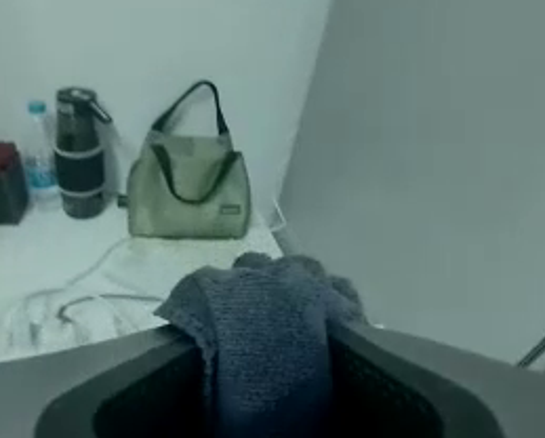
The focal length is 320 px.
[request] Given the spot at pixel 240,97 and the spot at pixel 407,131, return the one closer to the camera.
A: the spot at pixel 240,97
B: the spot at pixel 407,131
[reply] B
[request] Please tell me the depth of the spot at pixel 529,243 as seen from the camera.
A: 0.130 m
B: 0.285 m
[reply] B
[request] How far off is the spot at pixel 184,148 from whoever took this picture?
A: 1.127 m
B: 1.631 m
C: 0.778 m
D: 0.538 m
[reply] D
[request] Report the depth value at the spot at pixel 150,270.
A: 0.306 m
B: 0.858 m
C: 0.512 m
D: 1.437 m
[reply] C
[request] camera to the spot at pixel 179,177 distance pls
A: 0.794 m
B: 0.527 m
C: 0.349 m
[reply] B
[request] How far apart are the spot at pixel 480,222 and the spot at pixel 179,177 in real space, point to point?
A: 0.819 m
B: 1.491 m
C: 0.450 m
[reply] C
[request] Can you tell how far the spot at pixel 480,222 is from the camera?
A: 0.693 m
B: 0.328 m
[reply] B
